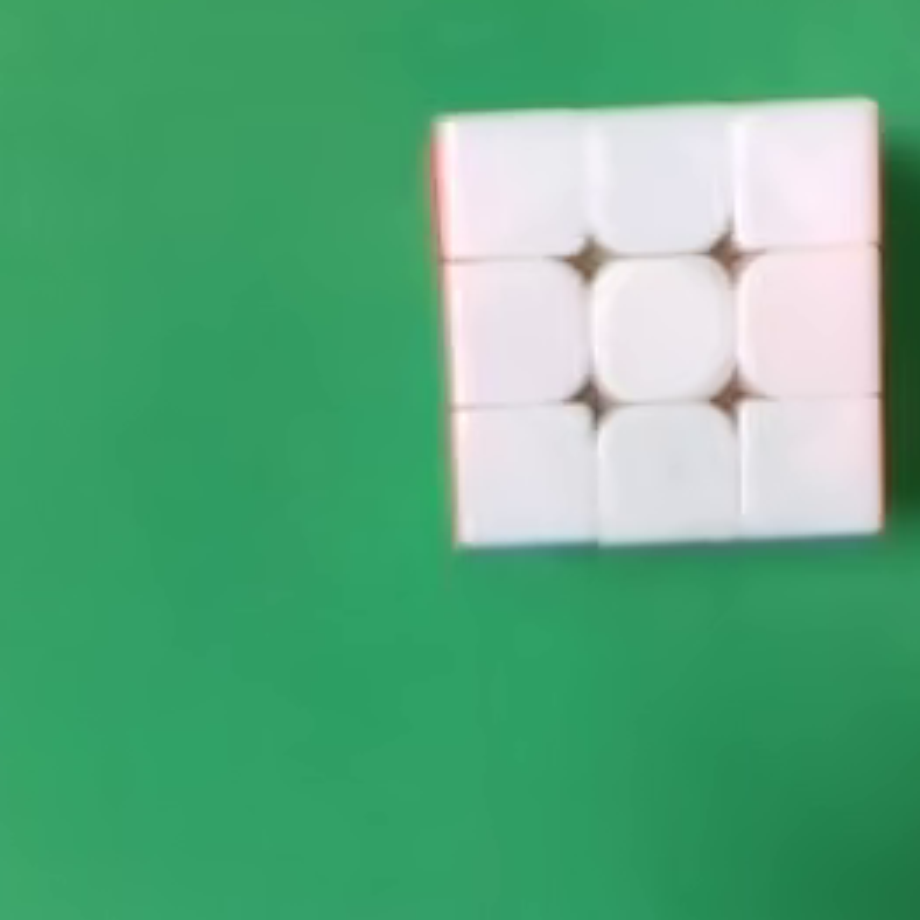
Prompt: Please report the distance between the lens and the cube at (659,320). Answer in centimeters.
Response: 28.0 centimeters

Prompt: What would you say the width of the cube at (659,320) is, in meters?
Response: 0.057 meters

